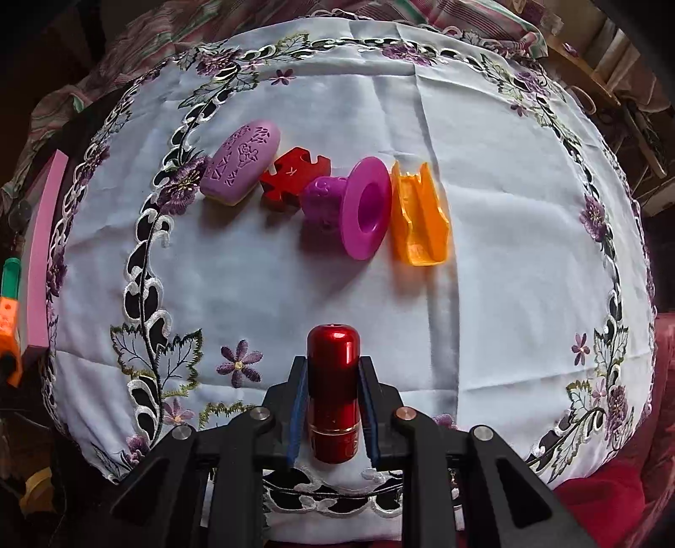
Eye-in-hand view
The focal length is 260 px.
Question: Give me the range from the camera to the surface at (469, 116).
Answer: 16.0 cm from the camera.

Question: Let me know the depth of the surface at (301, 379).
Answer: The depth is 10.1 cm.

Question: How far back from the lens is the surface at (432, 93)?
Answer: Maybe 16.5 cm.

Question: what depth is the surface at (383, 327) at
Answer: 13.5 cm, roughly.

